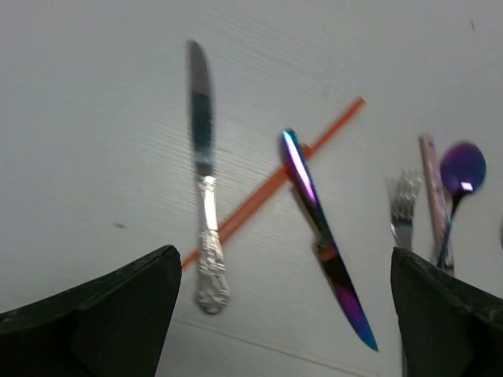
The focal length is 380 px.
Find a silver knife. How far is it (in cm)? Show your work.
Pixel: (213, 291)
Opposite edges: (205, 56), (213, 314)
Apparent size = sqrt((213 - 205)**2 + (314 - 56)**2) = 258 px
True size ~ 21.8 cm
Distance from the camera = focal length * true size / apparent size = 380 * 21.8 / 258 = 32.1 cm
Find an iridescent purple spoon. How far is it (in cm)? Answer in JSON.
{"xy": [462, 165], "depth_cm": 37.0}
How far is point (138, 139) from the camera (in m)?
0.30
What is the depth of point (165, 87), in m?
0.31
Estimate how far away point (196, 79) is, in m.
0.32
